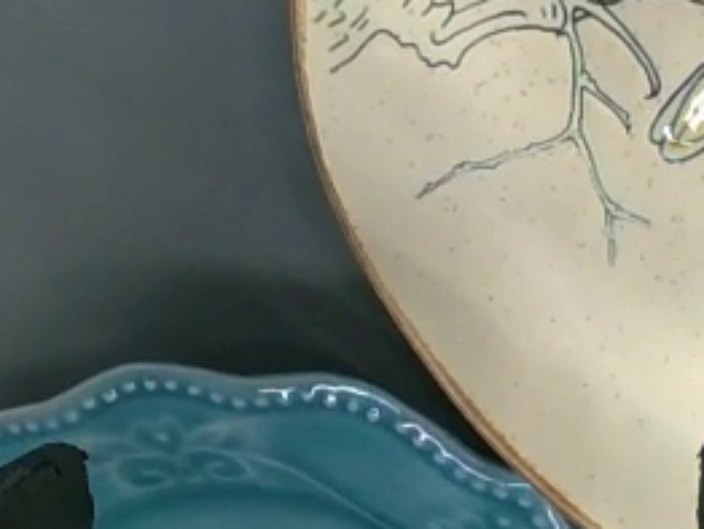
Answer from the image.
measured depth of point (95,173) (cm): 21.6
measured depth of point (544,100) (cm): 18.0
measured depth of point (270,114) (cm): 20.4
measured depth of point (227,452) (cm): 20.5
measured depth of point (673,444) (cm): 18.4
